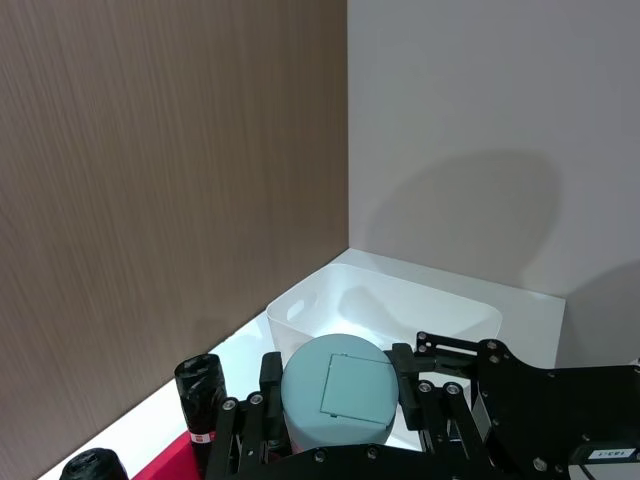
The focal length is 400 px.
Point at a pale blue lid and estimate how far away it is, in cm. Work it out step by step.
Location: (338, 379)
Edge pixels: (282, 394), (396, 386)
Size in pixels = sqrt((396 - 282)**2 + (394 - 386)**2) = 114 px
Physical size ~ 4.8 cm
Distance from the camera = focal length * physical size / size in pixels = 400 * 4.8 / 114 = 16.8 cm
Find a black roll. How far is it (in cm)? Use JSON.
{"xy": [96, 464], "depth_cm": 30.3}
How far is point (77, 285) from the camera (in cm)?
46.2
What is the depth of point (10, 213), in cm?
39.3
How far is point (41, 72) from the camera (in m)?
0.392
